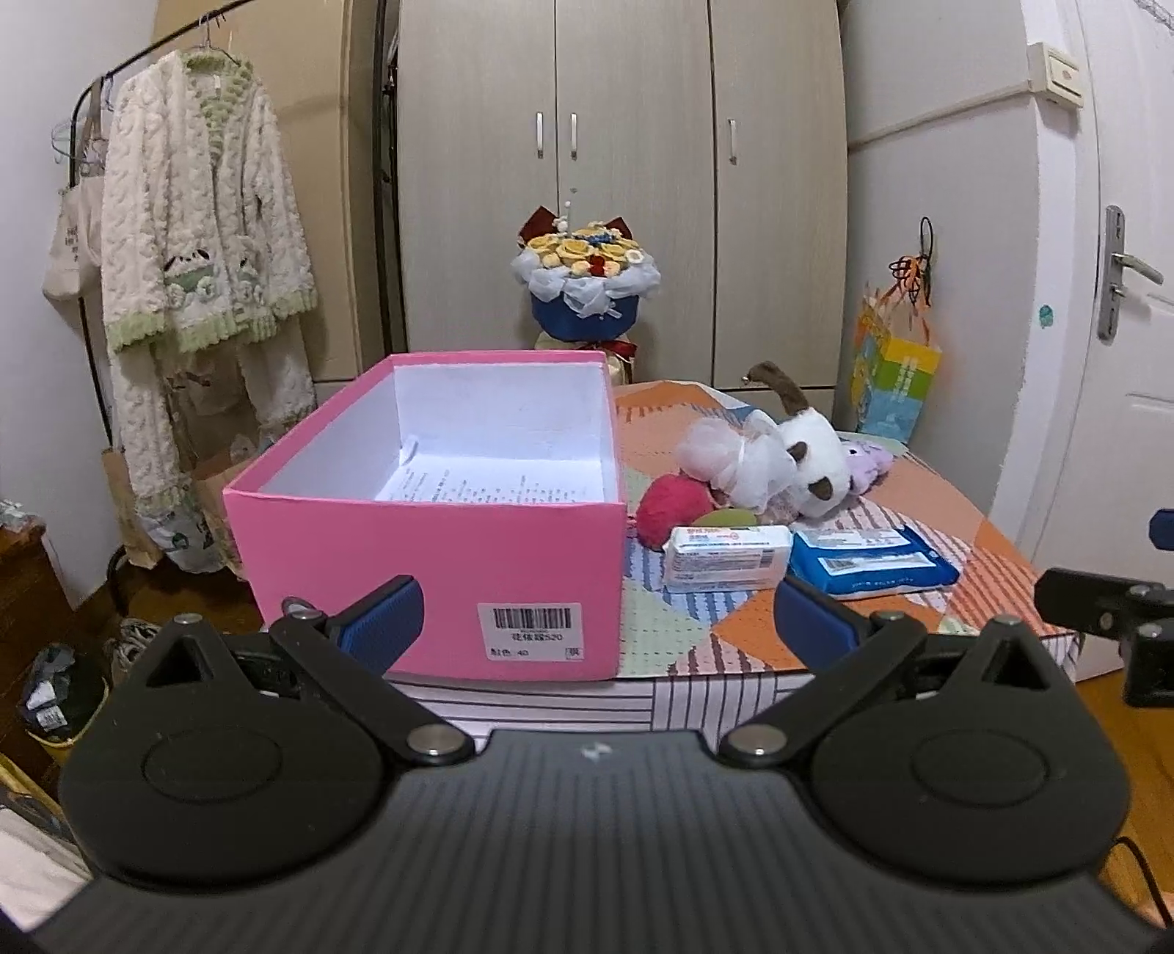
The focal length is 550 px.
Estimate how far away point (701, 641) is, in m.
0.300
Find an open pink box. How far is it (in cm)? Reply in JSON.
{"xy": [441, 558], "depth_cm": 23.7}
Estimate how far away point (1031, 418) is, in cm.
64.4
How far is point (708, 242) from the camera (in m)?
1.147
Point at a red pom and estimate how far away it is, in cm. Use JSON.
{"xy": [672, 503], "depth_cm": 38.7}
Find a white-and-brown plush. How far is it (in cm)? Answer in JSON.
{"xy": [808, 467], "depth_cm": 39.8}
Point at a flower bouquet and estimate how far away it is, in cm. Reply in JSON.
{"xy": [588, 287], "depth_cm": 89.2}
